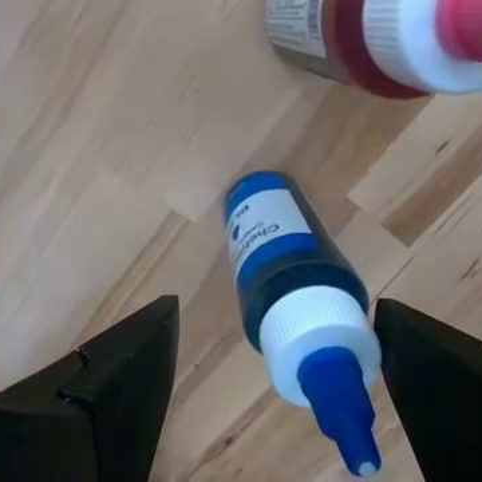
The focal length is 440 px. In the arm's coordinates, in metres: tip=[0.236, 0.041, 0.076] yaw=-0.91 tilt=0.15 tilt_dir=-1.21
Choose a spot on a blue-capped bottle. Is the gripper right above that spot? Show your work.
Blue-capped bottle: at (300, 287)
Where the gripper would land: (285, 320)
Gap right in the picture ≈ 0.004 m
Gap up in the picture ≈ 0.010 m
Picture right, in the arm's axes = (cos(yaw), sin(yaw)) = (cos(-0.91), sin(-0.91)) = (0.614, -0.790)
Picture up, in the arm's axes = (-sin(yaw), cos(yaw)) = (0.790, 0.614)
Move = gap right · picture right + gap up · picture up = 0.004 · (0.614, -0.790) + 0.010 · (0.790, 0.614) = (0.010, 0.003) m
Goal = tip + move = (0.236, 0.041) + (0.010, 0.003) = (0.246, 0.044) m
Length of the move = √(0.010² + 0.003²) = 0.010 m
Lined up (within 0.02 m)? 0.010 < 0.02, so yes
